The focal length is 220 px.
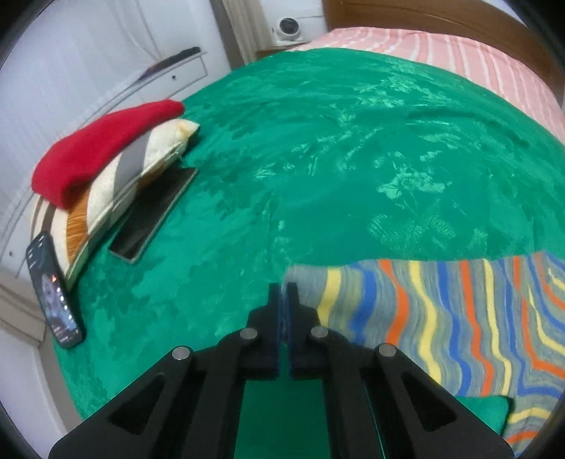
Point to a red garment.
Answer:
(102, 144)

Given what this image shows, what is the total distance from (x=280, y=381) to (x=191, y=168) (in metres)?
0.280

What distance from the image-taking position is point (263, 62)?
0.606 meters

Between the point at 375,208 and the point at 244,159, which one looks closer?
the point at 375,208

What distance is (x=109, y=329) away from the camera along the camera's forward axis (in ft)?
0.547

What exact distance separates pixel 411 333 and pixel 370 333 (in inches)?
1.21

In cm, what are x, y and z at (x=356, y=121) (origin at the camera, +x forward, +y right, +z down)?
(26.4, 10.6, -15.9)

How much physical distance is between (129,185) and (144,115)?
138 millimetres

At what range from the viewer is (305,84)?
381 mm

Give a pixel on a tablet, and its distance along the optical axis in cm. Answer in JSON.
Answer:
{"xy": [152, 215], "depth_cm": 24.4}

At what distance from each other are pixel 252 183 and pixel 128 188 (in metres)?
0.179

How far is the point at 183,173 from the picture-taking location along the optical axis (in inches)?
11.05

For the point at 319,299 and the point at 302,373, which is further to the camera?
the point at 319,299

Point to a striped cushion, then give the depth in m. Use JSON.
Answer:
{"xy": [117, 197], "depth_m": 0.234}

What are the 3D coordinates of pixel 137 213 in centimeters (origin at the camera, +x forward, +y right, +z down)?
(25.3, -19.7, -2.9)

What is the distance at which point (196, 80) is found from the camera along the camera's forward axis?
1373mm

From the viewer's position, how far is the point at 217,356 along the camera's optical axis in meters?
0.063

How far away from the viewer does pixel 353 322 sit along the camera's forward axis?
13.0cm

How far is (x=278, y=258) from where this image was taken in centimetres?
18.2

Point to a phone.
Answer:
[53,289]

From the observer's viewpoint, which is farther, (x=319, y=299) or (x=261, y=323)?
(x=319, y=299)
